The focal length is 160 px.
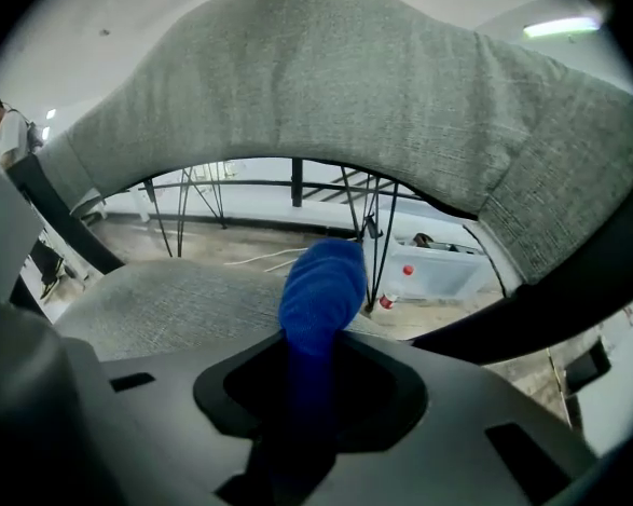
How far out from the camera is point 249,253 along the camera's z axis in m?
0.807

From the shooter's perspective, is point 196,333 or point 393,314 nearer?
point 196,333

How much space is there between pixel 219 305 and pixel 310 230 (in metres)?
0.833

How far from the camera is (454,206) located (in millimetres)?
87

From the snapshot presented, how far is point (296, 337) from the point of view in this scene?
0.289ft

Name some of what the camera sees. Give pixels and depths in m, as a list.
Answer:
- seat (169, 299): 0.118 m
- cloth (319, 289): 0.107 m

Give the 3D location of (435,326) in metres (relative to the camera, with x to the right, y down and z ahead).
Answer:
(0.494, 0.305, 0.565)

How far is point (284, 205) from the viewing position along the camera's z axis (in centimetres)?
101.3

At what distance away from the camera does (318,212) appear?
38.16 inches

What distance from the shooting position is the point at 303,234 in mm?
939

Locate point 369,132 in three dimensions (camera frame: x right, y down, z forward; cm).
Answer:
(4.4, -9.9, 11.2)

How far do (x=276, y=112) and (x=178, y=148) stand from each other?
13.6cm

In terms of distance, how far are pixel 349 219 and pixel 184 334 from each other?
91.3 cm

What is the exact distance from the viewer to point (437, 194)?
0.309 ft

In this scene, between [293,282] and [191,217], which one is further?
[191,217]

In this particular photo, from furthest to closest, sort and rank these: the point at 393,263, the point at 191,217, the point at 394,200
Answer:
the point at 191,217, the point at 393,263, the point at 394,200

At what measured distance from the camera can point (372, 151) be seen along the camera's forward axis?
11.9 cm

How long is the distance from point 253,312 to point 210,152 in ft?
0.649
